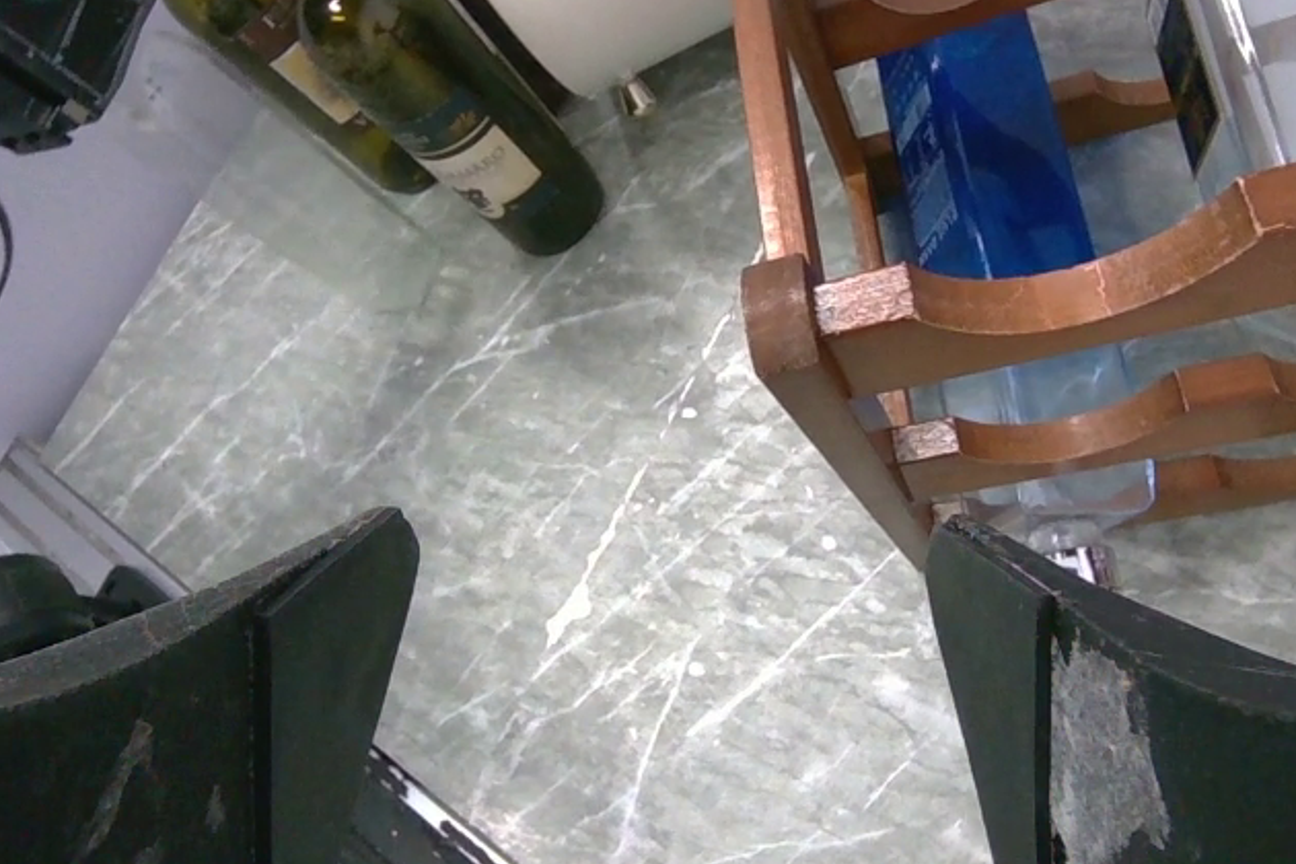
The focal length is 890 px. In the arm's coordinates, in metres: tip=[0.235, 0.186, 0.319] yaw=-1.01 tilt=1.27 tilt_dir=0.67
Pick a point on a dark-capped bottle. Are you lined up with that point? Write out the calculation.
Dark-capped bottle: at (400, 50)
Spot straight below the gripper: (923, 688)
Offset right in the picture ≈ -0.196 m
Offset up in the picture ≈ 0.287 m
Picture right, in the arm's axes = (cos(yaw), sin(yaw)) = (cos(-1.01), sin(-1.01)) = (0.532, -0.847)
Picture up, in the arm's axes = (-sin(yaw), cos(yaw)) = (0.847, 0.532)
Move = offset right * picture right + offset up * picture up = -0.196 * (0.532, -0.847) + 0.287 * (0.847, 0.532) = (0.139, 0.319) m
New position = tip + move = (0.235, 0.186) + (0.139, 0.319) = (0.374, 0.505) m
Distance to move = sqrt(0.139^2 + 0.319^2) = 0.348 m
Lined up (within 0.02 m)? 0.348 >= 0.02, so no
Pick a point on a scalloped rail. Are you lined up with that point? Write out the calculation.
Scalloped rail: at (920, 328)
Spot straight below the gripper: (923, 688)
Offset right in the picture ≈ 0.039 m
Offset up in the picture ≈ 0.057 m
Picture right, in the arm's axes = (cos(yaw), sin(yaw)) = (cos(-1.01), sin(-1.01)) = (0.532, -0.847)
Picture up, in the arm's axes = (-sin(yaw), cos(yaw)) = (0.847, 0.532)
Move = offset right * picture right + offset up * picture up = 0.039 * (0.532, -0.847) + 0.057 * (0.847, 0.532) = (0.069, -0.003) m
New position = tip + move = (0.235, 0.186) + (0.069, -0.003) = (0.304, 0.183) m
Distance to move = sqrt(0.069^2 + (-0.003)^2) = 0.069 m
Lined up (within 0.02 m)? 0.069 >= 0.02, so no
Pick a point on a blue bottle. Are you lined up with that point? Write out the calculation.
Blue bottle: at (992, 200)
Spot straight below the gripper: (923, 688)
Offset right in the picture ≈ 0.060 m
Offset up in the picture ≈ 0.197 m
Picture right, in the arm's axes = (cos(yaw), sin(yaw)) = (cos(-1.01), sin(-1.01)) = (0.532, -0.847)
Picture up, in the arm's axes = (-sin(yaw), cos(yaw)) = (0.847, 0.532)
Move = offset right * picture right + offset up * picture up = 0.060 * (0.532, -0.847) + 0.197 * (0.847, 0.532) = (0.199, 0.054) m
New position = tip + move = (0.235, 0.186) + (0.199, 0.054) = (0.434, 0.240) m
Distance to move = sqrt(0.199^2 + 0.054^2) = 0.206 m
Lined up (within 0.02 m)? 0.206 >= 0.02, so no
